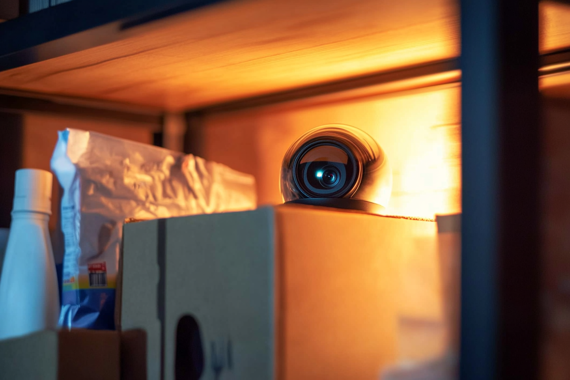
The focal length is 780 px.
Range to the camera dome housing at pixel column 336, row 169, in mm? 663 millimetres
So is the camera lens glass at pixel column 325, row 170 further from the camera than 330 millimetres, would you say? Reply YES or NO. YES
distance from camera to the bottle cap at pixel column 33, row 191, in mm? 685 millimetres
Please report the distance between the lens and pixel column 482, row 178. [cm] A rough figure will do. 50 centimetres
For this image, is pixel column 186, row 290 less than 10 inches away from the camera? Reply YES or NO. NO
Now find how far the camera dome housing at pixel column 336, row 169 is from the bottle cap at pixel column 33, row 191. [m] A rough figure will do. 0.26 metres
